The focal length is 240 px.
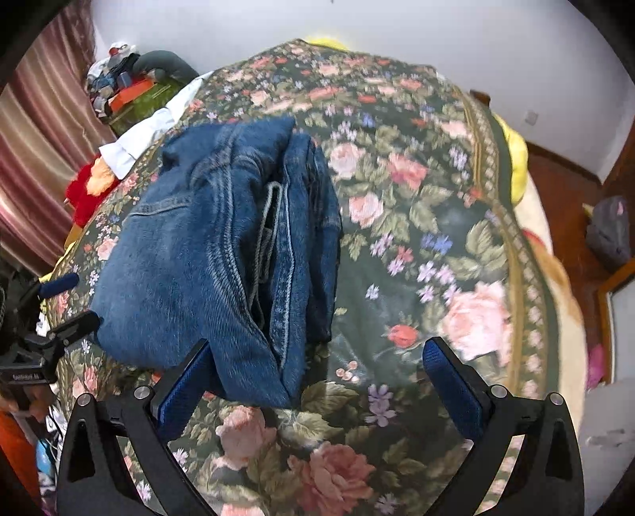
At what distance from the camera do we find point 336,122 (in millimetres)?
268

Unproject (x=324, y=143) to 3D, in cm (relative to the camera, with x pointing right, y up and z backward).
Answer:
(0.6, 14.7, -26.2)

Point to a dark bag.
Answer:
[607,230]

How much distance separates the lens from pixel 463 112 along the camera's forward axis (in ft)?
0.924

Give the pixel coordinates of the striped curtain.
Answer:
(35, 138)

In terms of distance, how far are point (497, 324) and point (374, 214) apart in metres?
0.144

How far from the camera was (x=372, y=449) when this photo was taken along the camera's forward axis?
0.124m

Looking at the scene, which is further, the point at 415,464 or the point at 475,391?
the point at 415,464

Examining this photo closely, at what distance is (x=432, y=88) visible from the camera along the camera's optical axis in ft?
1.069

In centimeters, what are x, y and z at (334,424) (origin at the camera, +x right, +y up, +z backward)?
(1.0, -10.2, -13.6)

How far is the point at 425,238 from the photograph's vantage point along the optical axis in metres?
0.190

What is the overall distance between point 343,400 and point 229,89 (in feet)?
2.252

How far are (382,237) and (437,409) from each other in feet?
0.477

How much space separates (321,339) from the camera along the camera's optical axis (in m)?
0.164

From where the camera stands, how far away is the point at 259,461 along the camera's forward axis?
0.121 meters

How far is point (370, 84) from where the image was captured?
0.342 m

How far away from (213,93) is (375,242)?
61.5cm

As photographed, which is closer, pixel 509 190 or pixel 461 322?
pixel 461 322

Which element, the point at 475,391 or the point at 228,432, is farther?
the point at 228,432
